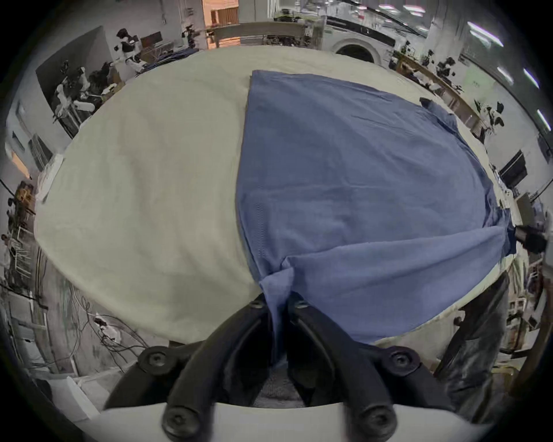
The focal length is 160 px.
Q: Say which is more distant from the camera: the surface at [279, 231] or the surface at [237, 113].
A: the surface at [237, 113]
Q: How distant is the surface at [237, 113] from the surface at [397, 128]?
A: 25.6 cm
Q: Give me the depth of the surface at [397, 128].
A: 20.0 cm
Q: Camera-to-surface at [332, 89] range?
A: 22.4 cm
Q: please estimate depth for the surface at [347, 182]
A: 15.4 cm
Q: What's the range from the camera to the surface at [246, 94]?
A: 19.6 cm
